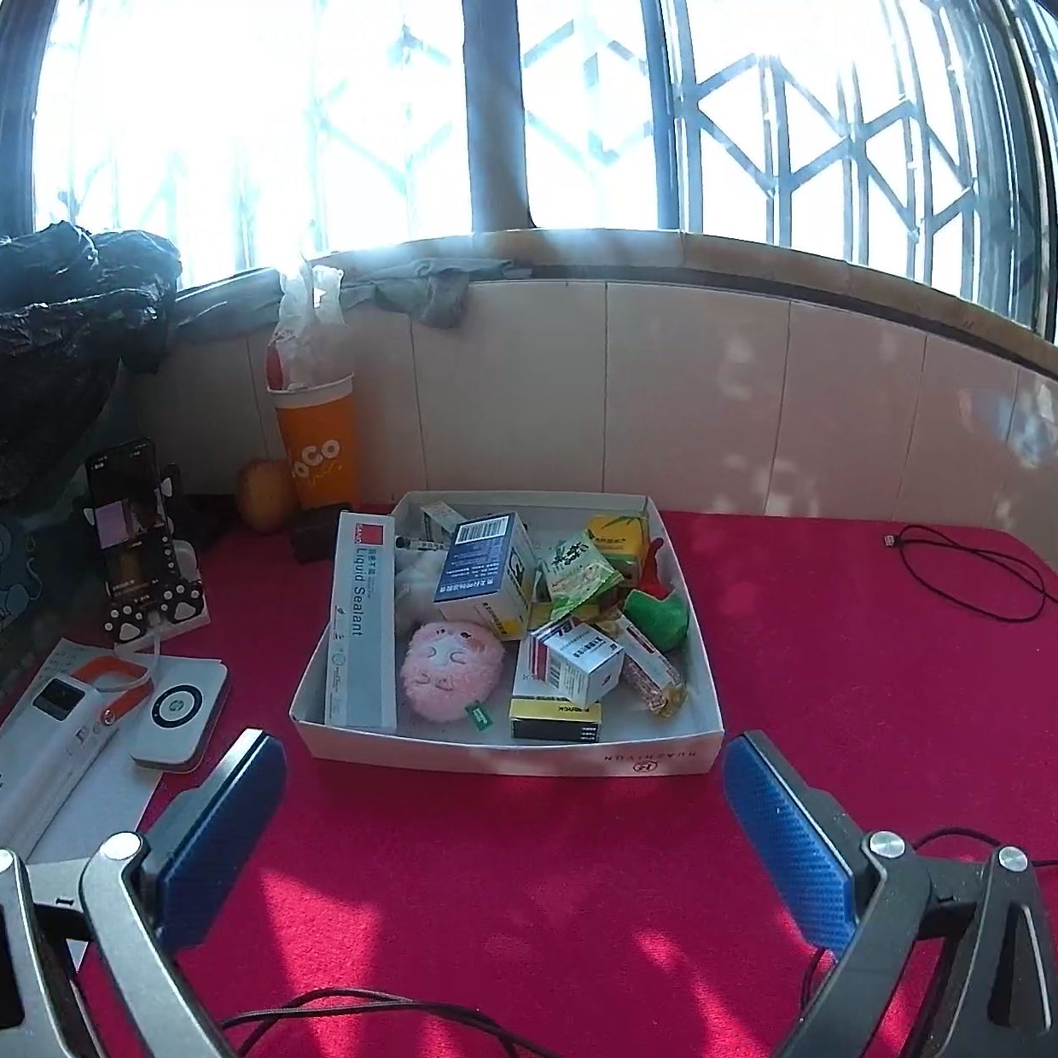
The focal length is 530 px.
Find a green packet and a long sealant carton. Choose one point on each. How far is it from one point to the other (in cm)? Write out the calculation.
Green packet: at (578, 574), depth ≈ 34.0 cm
Long sealant carton: at (361, 631), depth ≈ 33.1 cm
Difference in the image plane ≈ 14.6 cm
Depth difference = 34.0 − 33.1 = 0.9 cm
Total distance = √(difference in the image plane² + depth difference²) = √(14.6² + 0.9²) = 14.6 cm
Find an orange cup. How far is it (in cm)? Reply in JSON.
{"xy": [320, 451], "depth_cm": 47.9}
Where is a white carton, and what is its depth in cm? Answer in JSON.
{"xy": [578, 671], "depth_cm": 29.6}
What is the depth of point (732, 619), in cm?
40.9
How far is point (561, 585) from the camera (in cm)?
34.1
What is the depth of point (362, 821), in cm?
27.1
